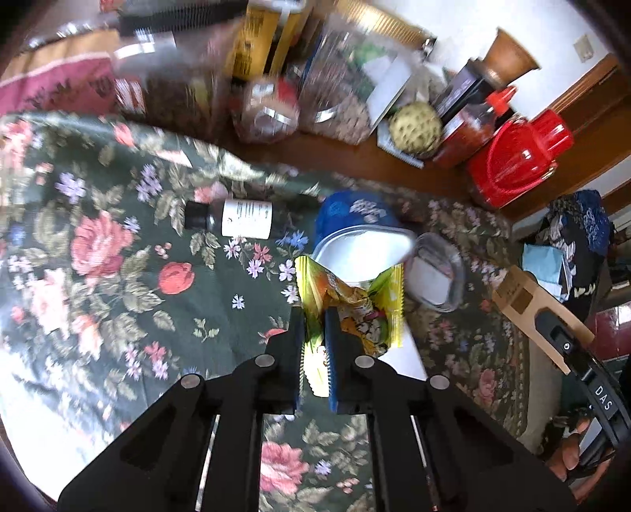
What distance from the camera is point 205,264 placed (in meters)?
0.166

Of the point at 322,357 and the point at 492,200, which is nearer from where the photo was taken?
the point at 322,357

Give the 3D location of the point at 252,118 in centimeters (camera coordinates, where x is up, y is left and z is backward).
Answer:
(12.0, 5.6, -18.7)

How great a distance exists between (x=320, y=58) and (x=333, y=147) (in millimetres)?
104

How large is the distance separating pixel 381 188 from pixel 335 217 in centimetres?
9.3

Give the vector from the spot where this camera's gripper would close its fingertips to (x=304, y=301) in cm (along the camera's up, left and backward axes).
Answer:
(1.0, 0.6, 0.8)

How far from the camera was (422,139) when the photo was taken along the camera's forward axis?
0.793 ft

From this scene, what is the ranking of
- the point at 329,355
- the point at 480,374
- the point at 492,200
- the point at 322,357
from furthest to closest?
the point at 492,200 > the point at 480,374 > the point at 322,357 > the point at 329,355

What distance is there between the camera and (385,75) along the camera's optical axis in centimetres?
22.1

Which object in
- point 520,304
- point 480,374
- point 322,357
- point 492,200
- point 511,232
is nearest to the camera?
point 322,357

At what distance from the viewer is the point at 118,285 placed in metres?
0.137

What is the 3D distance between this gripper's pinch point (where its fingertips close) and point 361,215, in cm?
6.8

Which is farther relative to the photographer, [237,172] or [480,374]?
[480,374]

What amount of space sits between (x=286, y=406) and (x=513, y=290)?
0.197m

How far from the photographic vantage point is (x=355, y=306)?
5.58 inches

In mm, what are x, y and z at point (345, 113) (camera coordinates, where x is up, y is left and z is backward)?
(155, -32, -234)

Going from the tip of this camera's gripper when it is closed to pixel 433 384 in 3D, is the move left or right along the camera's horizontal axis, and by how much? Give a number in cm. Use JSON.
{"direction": "right", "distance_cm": 3.8}

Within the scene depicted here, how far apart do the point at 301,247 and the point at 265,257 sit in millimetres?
31

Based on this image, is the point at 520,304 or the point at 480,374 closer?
the point at 520,304

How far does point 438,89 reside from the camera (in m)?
0.331

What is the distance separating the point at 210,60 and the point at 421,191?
0.268 m

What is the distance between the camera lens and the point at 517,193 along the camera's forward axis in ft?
0.803

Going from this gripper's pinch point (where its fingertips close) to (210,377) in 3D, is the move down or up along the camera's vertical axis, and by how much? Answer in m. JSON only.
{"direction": "down", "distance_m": 0.051}

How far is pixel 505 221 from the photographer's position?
0.315 meters

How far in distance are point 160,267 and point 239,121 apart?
0.143m

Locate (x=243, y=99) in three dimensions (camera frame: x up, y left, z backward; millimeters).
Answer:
(141, 66, -182)

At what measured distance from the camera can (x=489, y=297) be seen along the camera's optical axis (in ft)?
0.853
